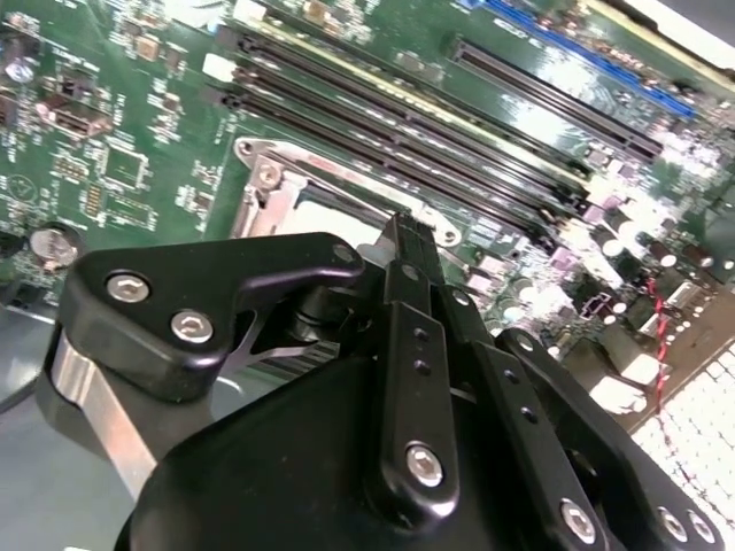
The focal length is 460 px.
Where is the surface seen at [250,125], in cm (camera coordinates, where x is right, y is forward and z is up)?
(-4.6, 18.0, 5.8)

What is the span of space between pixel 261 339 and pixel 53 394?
0.04 m

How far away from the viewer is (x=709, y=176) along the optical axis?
0.19m

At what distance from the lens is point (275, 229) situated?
0.638 ft

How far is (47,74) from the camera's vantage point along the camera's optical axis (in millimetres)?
172

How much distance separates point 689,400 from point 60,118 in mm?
278

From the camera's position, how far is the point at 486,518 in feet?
0.22

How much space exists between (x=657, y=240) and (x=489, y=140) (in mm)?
93

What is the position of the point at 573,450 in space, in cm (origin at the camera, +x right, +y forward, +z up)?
(4.5, 9.8, -3.9)

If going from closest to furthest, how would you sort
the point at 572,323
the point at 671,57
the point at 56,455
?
the point at 671,57 → the point at 56,455 → the point at 572,323

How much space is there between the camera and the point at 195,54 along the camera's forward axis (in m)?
0.17

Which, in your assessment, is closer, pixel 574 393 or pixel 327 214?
pixel 574 393

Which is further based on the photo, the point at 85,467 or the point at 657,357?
the point at 657,357

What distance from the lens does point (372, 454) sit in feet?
0.22

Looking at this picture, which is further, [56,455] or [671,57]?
[56,455]

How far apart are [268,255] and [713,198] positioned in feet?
0.64

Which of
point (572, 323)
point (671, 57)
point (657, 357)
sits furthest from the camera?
point (572, 323)

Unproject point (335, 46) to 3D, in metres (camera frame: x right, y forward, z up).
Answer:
(-0.011, 0.163, 0.082)

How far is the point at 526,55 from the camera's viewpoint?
0.17 metres

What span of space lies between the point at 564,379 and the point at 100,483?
6.87 inches

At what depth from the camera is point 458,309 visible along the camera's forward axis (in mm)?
120

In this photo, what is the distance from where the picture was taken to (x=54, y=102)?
16.8 centimetres

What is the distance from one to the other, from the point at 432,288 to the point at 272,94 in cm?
9.9
